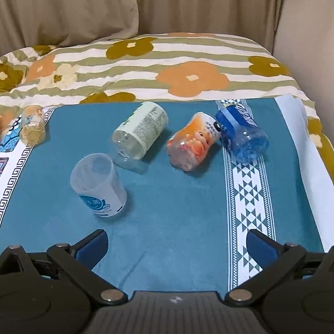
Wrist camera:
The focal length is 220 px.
Find the depth of the green-labelled cup at [139, 131]. Answer in cm. Round it.
32 cm
the green-labelled cup at [139, 131] how wide
Answer in cm. Round it.
6 cm
